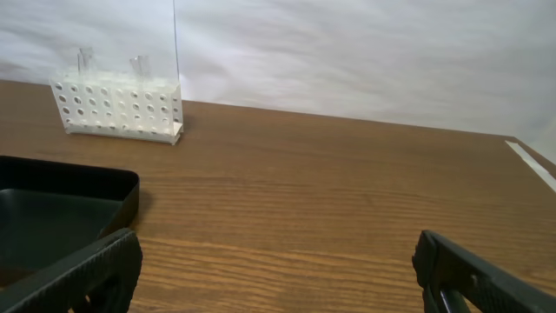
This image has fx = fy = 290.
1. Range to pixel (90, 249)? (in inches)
Its depth is about 3.2in.
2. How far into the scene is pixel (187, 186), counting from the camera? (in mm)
I'd estimate 383mm.
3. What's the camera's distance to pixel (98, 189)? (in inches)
Around 13.2in.
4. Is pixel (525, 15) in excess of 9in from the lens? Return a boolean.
true
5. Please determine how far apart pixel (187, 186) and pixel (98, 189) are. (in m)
0.103m or so.
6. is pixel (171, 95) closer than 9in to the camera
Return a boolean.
false
